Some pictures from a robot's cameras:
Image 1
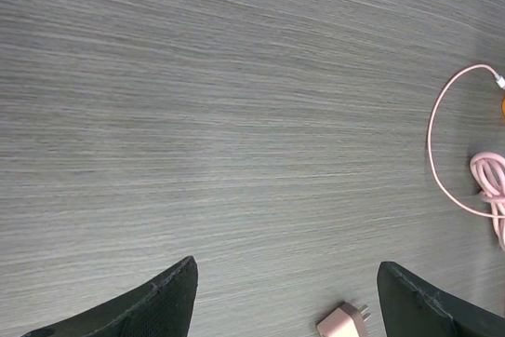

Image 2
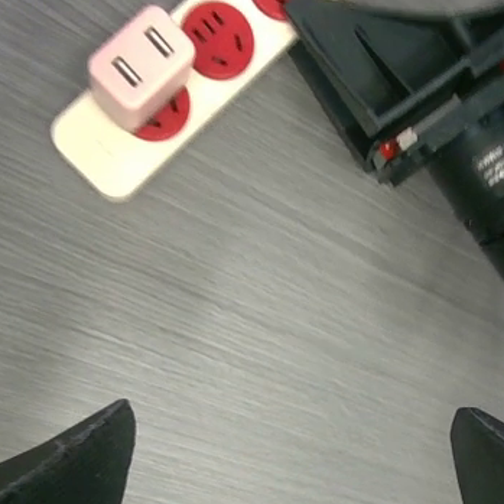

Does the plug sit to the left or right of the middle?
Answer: left
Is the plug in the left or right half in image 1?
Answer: right
